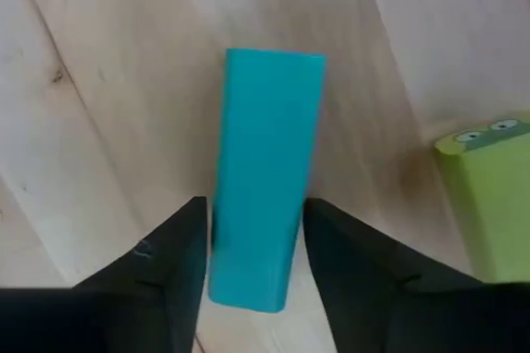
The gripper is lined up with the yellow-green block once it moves 2 inches to the right and 1 inch up.
